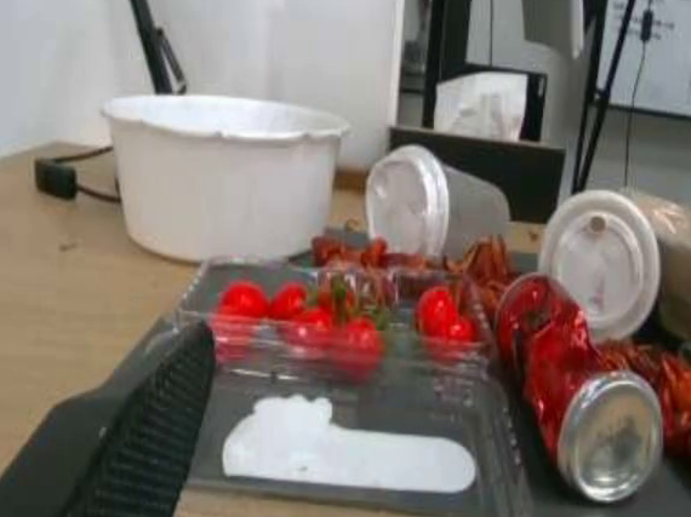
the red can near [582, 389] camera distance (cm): 26.0
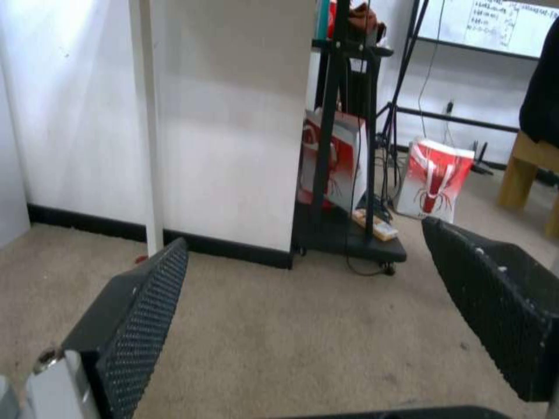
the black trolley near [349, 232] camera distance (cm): 106.2
